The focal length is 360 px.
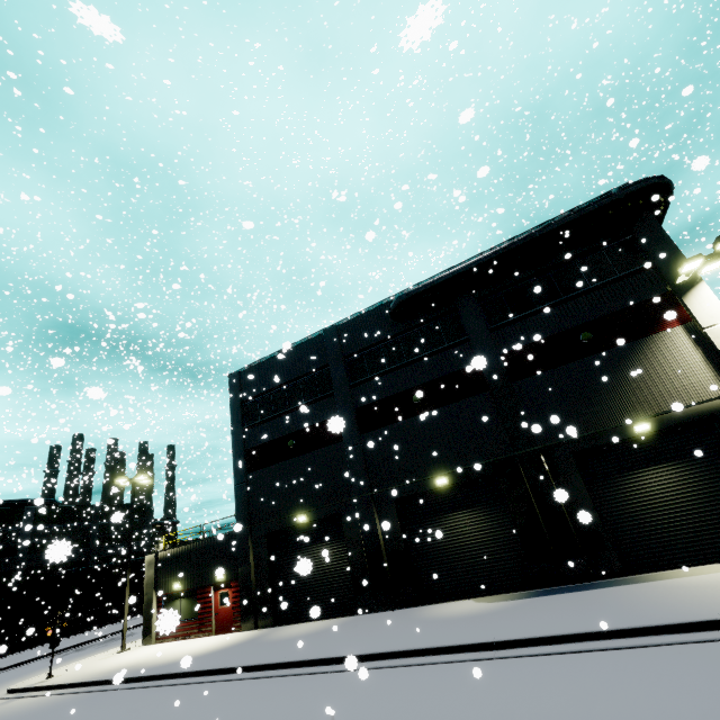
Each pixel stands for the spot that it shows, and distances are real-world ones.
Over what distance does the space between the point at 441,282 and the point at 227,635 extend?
2139 centimetres

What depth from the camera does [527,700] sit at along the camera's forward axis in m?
6.92

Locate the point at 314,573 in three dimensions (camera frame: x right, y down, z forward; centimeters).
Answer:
(-234, 1095, 1848)

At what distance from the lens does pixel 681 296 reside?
14281 mm

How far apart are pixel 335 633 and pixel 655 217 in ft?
74.7

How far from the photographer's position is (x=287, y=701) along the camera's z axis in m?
9.44

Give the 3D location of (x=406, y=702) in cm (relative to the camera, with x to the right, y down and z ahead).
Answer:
(102, 752, 790)

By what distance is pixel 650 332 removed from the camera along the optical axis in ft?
47.8

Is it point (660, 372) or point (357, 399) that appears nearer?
point (660, 372)

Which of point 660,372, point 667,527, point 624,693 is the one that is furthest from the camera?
point 660,372

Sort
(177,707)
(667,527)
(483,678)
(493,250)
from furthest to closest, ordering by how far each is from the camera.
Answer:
1. (493,250)
2. (667,527)
3. (177,707)
4. (483,678)

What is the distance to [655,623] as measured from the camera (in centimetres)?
822

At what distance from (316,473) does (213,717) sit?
35.6ft

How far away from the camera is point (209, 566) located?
69.8 ft

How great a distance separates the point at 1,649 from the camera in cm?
449

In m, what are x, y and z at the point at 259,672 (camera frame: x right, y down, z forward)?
(-3.39, 10.51, 12.12)

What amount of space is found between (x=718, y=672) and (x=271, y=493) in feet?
60.7

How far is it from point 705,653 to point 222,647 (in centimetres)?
1744

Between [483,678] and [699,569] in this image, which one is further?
[699,569]

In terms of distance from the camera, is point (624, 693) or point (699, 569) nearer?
point (624, 693)

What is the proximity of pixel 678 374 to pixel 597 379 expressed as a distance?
261cm

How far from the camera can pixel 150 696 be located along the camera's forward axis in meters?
12.5

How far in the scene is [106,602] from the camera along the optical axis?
148 ft
